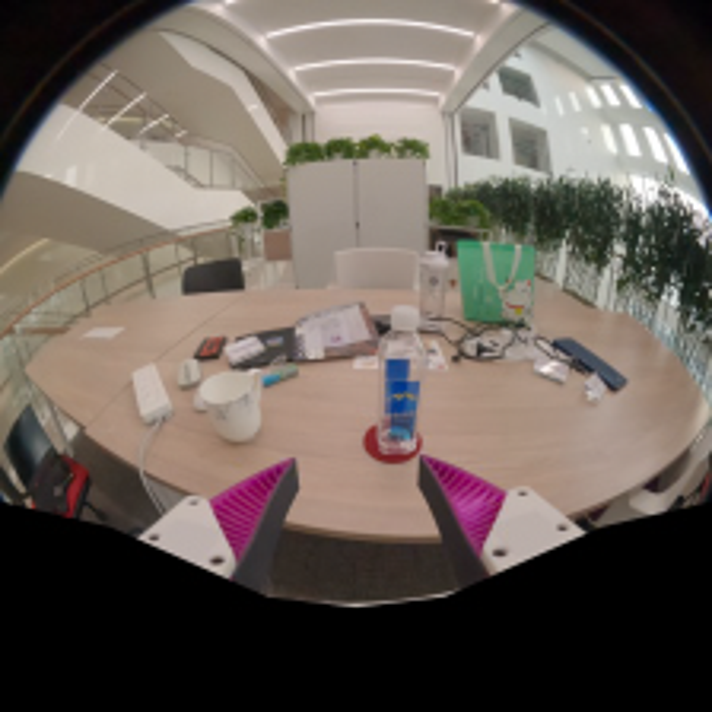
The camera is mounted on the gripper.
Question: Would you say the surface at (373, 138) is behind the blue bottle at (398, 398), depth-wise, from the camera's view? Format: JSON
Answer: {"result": true}

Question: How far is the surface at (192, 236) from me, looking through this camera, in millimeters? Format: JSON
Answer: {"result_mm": 3609}

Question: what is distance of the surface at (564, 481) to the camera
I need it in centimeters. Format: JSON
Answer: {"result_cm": 29.3}

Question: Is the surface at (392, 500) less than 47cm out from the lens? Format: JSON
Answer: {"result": true}

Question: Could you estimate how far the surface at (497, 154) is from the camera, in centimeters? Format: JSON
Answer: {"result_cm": 476.0}

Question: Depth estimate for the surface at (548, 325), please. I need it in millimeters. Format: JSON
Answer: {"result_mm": 822}

